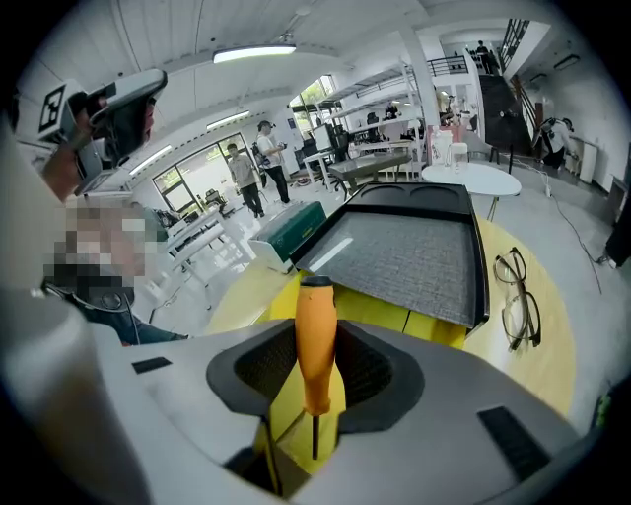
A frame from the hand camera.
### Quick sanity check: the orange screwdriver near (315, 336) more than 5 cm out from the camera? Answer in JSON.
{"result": true}

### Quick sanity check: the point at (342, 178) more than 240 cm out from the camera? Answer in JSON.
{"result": false}

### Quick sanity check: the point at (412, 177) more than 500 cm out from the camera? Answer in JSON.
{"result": false}

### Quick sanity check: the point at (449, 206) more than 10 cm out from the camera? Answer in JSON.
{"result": true}

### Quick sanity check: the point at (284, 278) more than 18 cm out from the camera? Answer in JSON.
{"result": true}

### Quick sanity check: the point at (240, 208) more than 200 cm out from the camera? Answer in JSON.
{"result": true}

